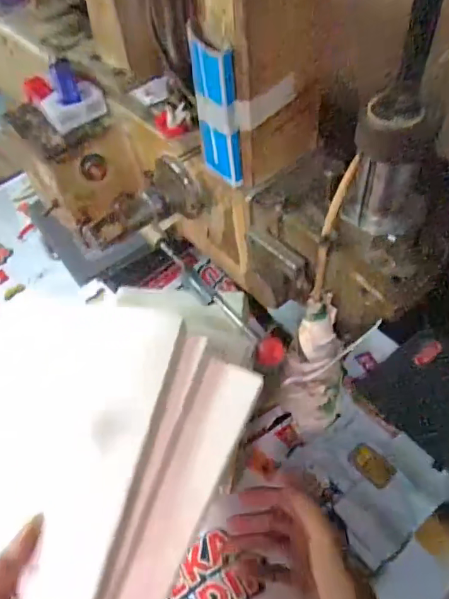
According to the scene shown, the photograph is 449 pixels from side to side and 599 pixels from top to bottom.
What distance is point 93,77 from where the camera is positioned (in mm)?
518

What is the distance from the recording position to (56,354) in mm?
752

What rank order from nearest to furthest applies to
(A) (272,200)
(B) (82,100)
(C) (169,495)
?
(C) (169,495), (A) (272,200), (B) (82,100)

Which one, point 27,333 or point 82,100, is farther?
point 27,333

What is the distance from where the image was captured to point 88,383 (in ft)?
2.457

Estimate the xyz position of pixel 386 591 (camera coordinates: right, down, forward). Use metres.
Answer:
(0.170, 0.308, 0.501)

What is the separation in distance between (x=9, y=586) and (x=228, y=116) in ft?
1.155

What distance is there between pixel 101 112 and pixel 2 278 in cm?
42.9

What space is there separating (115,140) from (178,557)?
408mm

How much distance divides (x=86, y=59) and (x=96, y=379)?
454 mm

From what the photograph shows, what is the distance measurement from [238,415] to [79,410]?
1.411ft

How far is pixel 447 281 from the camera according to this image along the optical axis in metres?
0.635

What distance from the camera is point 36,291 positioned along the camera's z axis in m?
0.804

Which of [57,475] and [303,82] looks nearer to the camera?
[303,82]

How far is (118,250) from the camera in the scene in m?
0.686

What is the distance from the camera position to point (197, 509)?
1.167 ft

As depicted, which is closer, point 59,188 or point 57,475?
point 59,188

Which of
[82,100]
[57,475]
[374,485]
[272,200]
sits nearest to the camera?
[272,200]

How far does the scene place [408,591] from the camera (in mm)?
504

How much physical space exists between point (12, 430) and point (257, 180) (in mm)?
539

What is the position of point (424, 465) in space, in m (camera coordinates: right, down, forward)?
(0.240, 0.199, 0.571)

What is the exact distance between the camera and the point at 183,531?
1.140ft

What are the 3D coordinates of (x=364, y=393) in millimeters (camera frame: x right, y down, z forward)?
(188, 127, 639)
